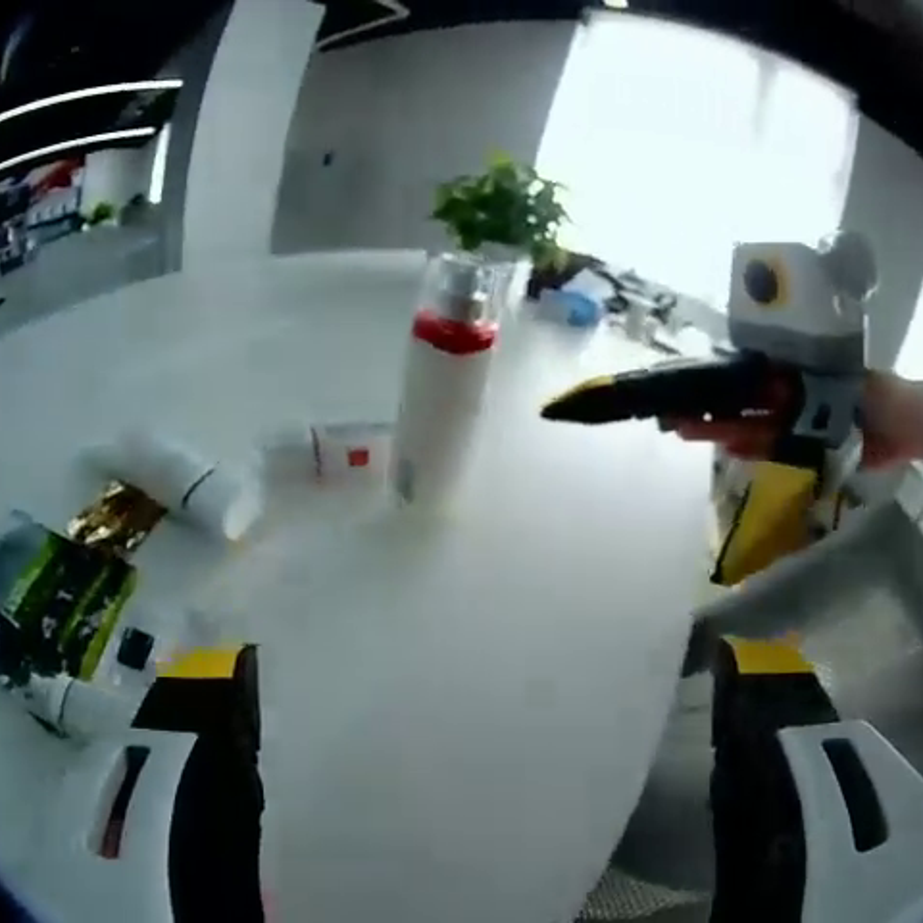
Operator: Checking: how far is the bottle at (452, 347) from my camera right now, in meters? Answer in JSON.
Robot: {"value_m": 0.195}
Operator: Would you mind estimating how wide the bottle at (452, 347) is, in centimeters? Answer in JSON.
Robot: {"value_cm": 4.2}
